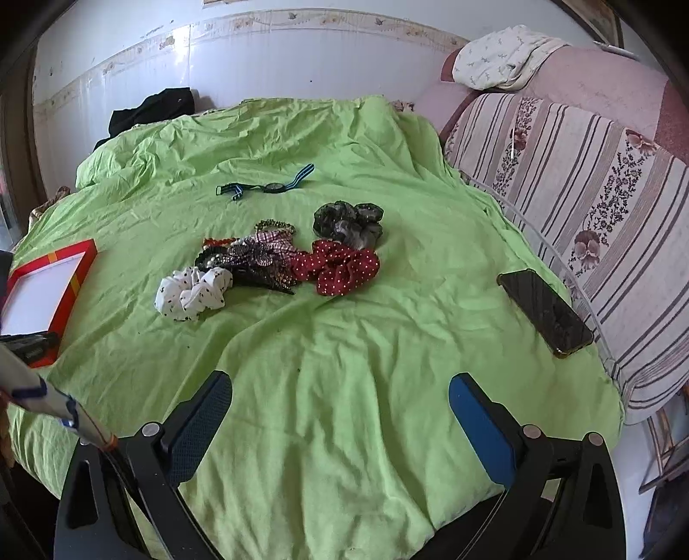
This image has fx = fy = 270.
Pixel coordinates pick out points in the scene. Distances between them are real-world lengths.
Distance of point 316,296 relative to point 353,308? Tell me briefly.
Approximately 4.2 cm.

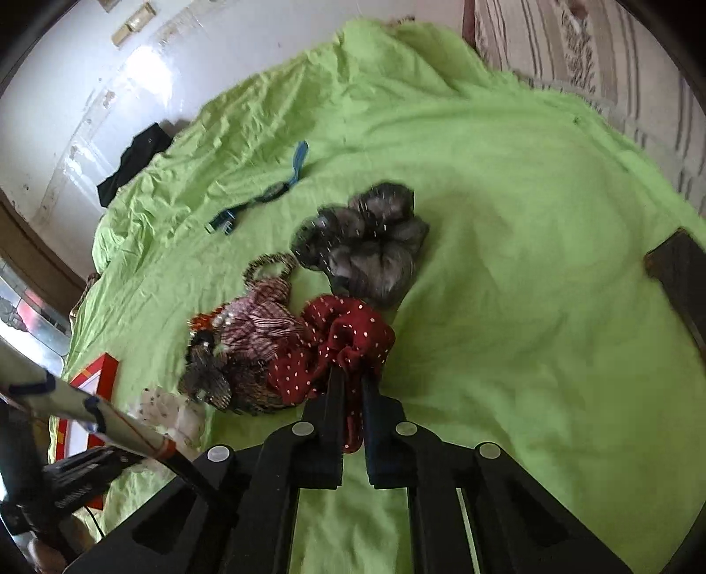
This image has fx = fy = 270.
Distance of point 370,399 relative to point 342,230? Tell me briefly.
Approximately 11.2 cm.

